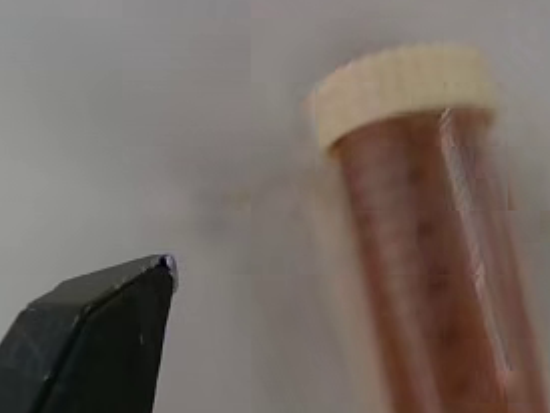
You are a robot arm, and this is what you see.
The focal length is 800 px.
If I'm looking through this camera, how far away is the spot at (396, 101)? Reply in plain English. The distance between the camera and the spot at (396, 101) comes out to 13.9 cm.
Range to the spot at (440, 139)? Reply in plain English. Looking through the camera, the spot at (440, 139) is about 13.7 cm away.
Estimate, in the real 3D scene, the distance from the spot at (396, 101) to the spot at (490, 209). Reply in plain English. Measured point to point, the spot at (396, 101) and the spot at (490, 209) are 2.6 cm apart.
What depth does the camera see the spot at (504, 195) at? Reply in plain English. Measured from the camera, the spot at (504, 195) is 15.7 cm away.
please estimate depth for the spot at (137, 369)
Reply in plain English. Relative to the camera, the spot at (137, 369) sits at a depth of 9.0 cm.
Which is closest to the camera between the spot at (31, 405) and the spot at (446, 197)? Reply in plain English. Between the spot at (31, 405) and the spot at (446, 197), the lens is nearest to the spot at (31, 405).
Has the spot at (490, 209) got more than 9 cm of space between it and the camera? yes
The spot at (504, 195) to the spot at (446, 197), how far? Reply in plain English. Between the spot at (504, 195) and the spot at (446, 197), the distance is 2.7 cm.
